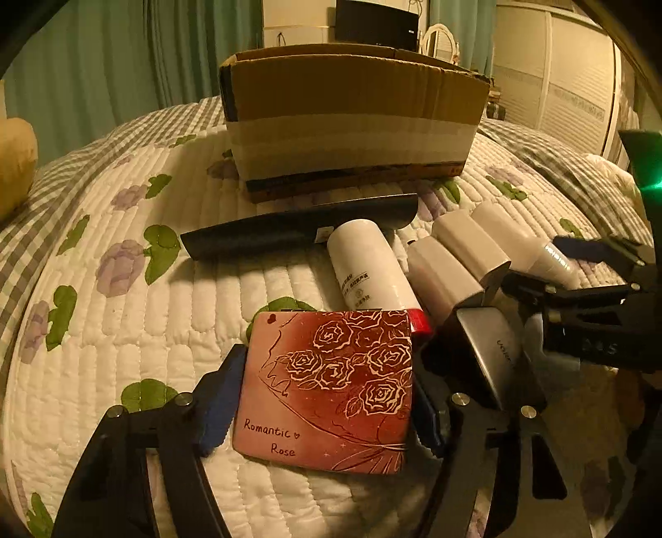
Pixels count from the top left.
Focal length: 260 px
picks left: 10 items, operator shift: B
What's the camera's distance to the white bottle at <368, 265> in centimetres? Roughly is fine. 13
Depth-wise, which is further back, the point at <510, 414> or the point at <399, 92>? point at <399, 92>
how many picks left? 10 items
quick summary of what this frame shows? A black gripper holds a red square item with a rose design over a floral quilt, with white containers, a dark cylinder and a box behind it.
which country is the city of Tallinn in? Estonia
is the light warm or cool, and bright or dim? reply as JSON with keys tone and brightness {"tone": "warm", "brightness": "dim"}
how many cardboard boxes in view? One
